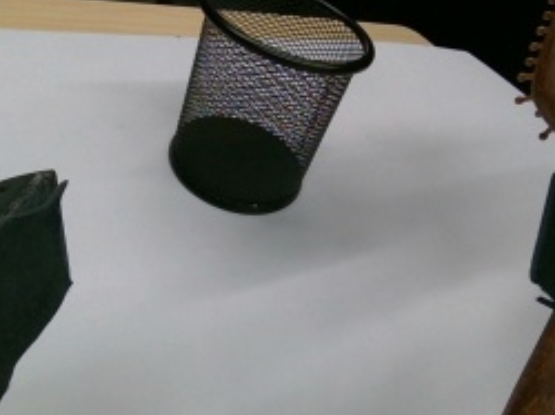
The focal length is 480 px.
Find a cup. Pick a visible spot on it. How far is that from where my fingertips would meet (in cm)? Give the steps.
Where the fingertips would meet: at (311, 197), depth ≈ 11.2 cm
Cup: at (269, 125), depth ≈ 23.2 cm
Ahead = object depth - fingertip depth = 23.2 - 11.2 = 12.0 cm
Right of the fingertips ≈ -0.9 cm
Down from the fingertips ≈ -3.3 cm
Straight-line distance = sqrt(ahead^2 + right^2 + down^2) = sqrt(12.0^2 + (-0.9)^2 + (-3.3)^2) = 12.5 cm
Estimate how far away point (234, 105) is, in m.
0.230
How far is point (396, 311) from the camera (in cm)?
25.2
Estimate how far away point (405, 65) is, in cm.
50.5
